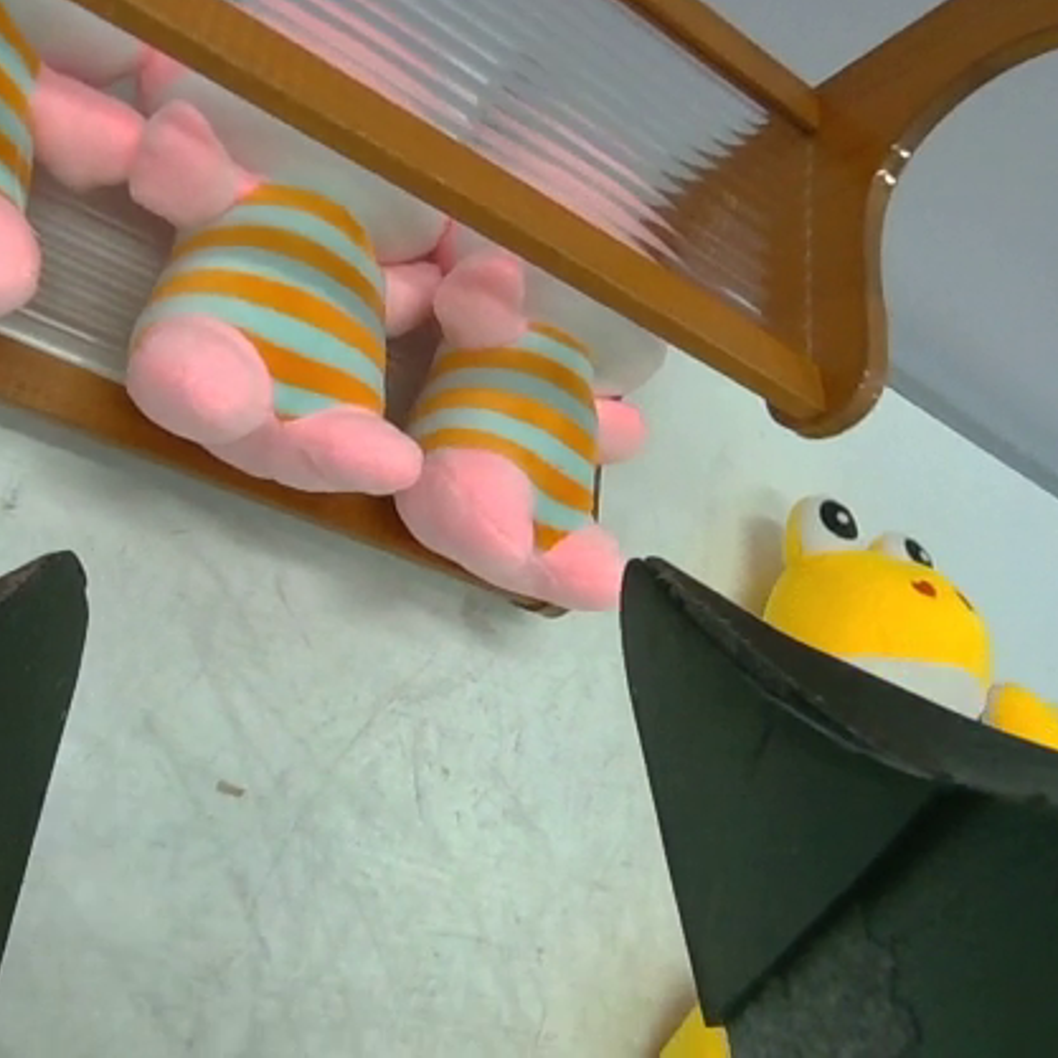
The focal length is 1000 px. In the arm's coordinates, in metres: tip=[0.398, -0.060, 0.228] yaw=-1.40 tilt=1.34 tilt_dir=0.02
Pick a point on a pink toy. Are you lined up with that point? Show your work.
Pink toy: at (285, 285)
Spot straight below the gripper: (19, 733)
Gap right in the image ≈ 0.037 m
Gap up in the image ≈ 0.125 m
Image right, in the arm's axes = (cos(yaw), sin(yaw)) = (cos(-1.40), sin(-1.40)) = (0.170, -0.985)
Image up, in the arm's axes = (-sin(yaw), cos(yaw)) = (0.985, 0.170)
Move = gap right · image right + gap up · image up = 0.037 · (0.170, -0.985) + 0.125 · (0.985, 0.170) = (0.129, -0.015) m
Goal = tip + move = (0.398, -0.060) + (0.129, -0.015) = (0.527, -0.075) m
Length of the move = √(0.129² + (-0.015)²) = 0.130 m
Lined up (within 0.02 m)? 0.130 ≥ 0.02, so no
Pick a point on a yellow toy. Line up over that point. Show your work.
Yellow toy: at (871, 602)
Spot straight below the gripper: (19, 733)
Gap right in the image ≈ 0.352 m
Gap up in the image ≈ 0.079 m
Image right, in the arm's axes = (cos(yaw), sin(yaw)) = (cos(-1.40), sin(-1.40)) = (0.170, -0.985)
Image up, in the arm's axes = (-sin(yaw), cos(yaw)) = (0.985, 0.170)
Move = gap right · image right + gap up · image up = 0.352 · (0.170, -0.985) + 0.079 · (0.985, 0.170) = (0.138, -0.333) m
Goal = tip + move = (0.398, -0.060) + (0.138, -0.333) = (0.536, -0.393) m
Length of the move = √(0.138² + (-0.333)²) = 0.360 m
Lined up already (within 0.02 m)? 0.360 ≥ 0.02, so no
